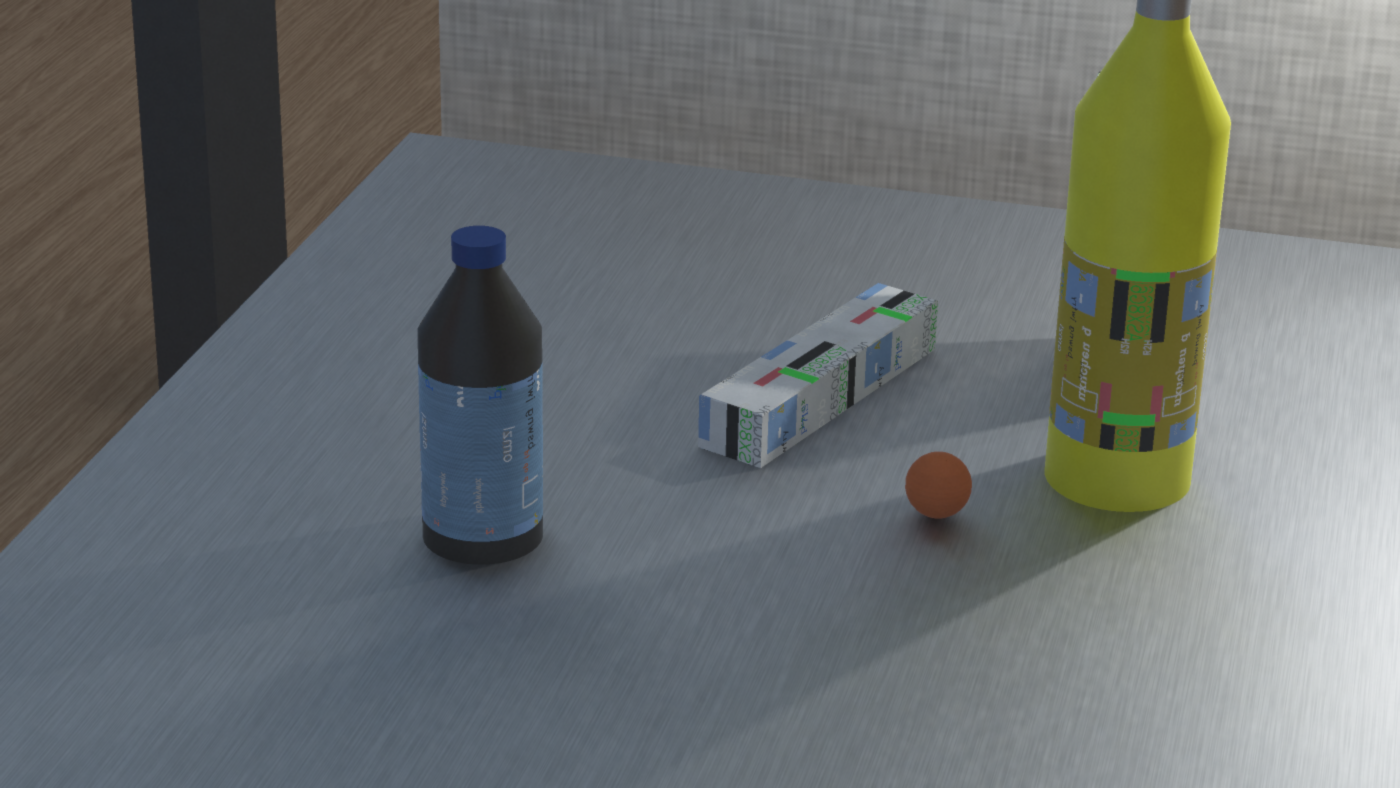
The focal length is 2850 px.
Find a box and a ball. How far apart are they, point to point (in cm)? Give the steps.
Box: pixel (816, 375), depth ≈ 175.7 cm
Ball: pixel (938, 484), depth ≈ 165.0 cm
Offset across the image ≈ 9.2 cm
Depth offset = 175.7 - 165.0 = 10.7 cm
Straight-line distance = √(offset across the image² + depth offset²) = √(9.2² + 10.7²) = 14.1 cm
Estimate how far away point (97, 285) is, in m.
3.868
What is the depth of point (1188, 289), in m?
1.628
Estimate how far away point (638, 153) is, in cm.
228.2
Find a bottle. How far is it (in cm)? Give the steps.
Position in the image: (480, 410)
Edges: (477, 225), (484, 564)
Apparent size = √((484 - 477)² + (564 - 225)²) = 339 px
Physical size ≈ 19.5 cm
Depth = focal length × physical size / apparent size = 2850 × 19.5 / 339 = 163.9 cm
